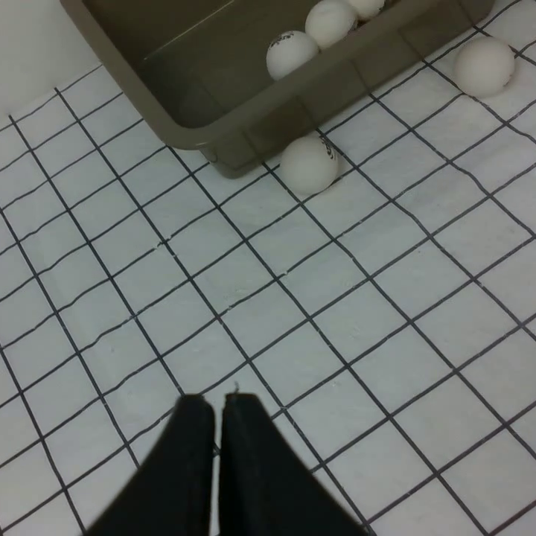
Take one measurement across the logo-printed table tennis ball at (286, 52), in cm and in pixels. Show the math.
True size ≈ 3.9 cm
Endpoints: (266, 66), (310, 37)
Size in pixels = √((310 - 266)² + (66 - 37)²) = 53 px
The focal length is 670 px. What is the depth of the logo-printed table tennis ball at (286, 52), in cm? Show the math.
Depth = focal length × true size / size in pixels = 670 × 3.9 / 53 = 49.3 cm
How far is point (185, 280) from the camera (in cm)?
47.1
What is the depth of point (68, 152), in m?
0.56
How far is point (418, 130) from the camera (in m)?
0.48
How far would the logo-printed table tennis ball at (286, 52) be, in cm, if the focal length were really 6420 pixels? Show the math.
Depth = focal length × true size / size in pixels = 6420 × 3.9 / 53 = 472.4 cm
